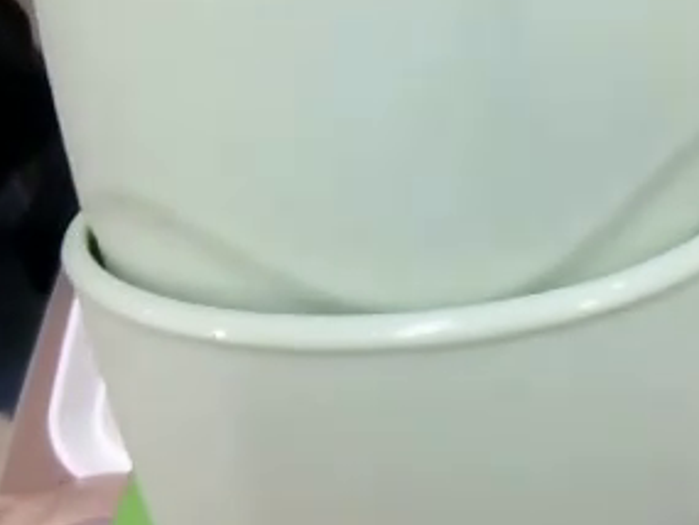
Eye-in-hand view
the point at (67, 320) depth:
552 mm
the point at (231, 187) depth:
71 mm
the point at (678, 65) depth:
71 mm
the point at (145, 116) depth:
72 mm
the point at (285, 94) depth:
66 mm
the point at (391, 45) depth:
63 mm
